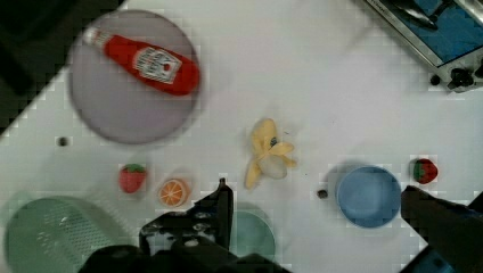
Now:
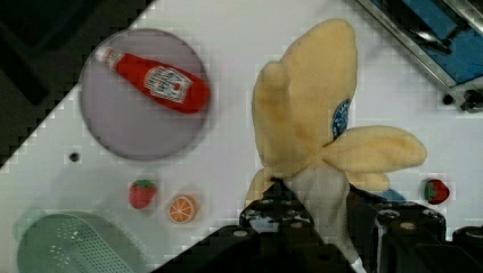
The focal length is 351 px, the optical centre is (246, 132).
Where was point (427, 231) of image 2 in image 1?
on the gripper
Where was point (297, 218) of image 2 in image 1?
on the gripper
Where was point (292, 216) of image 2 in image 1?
on the gripper
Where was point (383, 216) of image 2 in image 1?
on the gripper
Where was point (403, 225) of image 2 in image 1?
on the gripper
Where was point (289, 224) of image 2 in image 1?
on the gripper
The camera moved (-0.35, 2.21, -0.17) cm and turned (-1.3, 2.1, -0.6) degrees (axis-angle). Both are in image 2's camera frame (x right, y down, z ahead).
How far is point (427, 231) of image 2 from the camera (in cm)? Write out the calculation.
Match in image 1: it moves with the camera, so can't triangulate
Depth by eye ≈ 11.0 cm
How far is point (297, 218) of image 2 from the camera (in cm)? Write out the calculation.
Match in image 1: it moves with the camera, so can't triangulate
Depth by eye ≈ 11.9 cm
